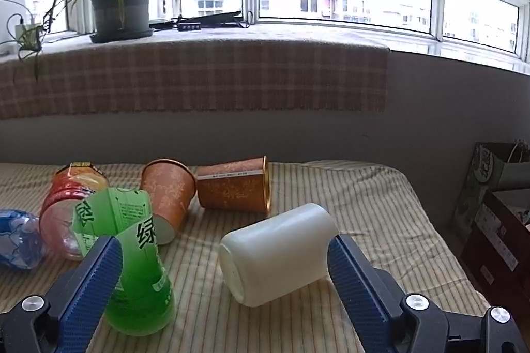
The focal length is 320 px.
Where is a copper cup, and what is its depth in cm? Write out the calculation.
Position in the image: (235, 185)
Endpoints: (196, 184), (269, 184)
Size in the image = 269 - 196 = 73 px
Real size ~ 8.8 cm
Distance from the camera = focal length * real size / size in the image = 320 * 8.8 / 73 = 38.6 cm
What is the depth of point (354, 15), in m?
1.220
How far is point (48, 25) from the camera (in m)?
0.519
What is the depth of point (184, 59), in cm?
55.0
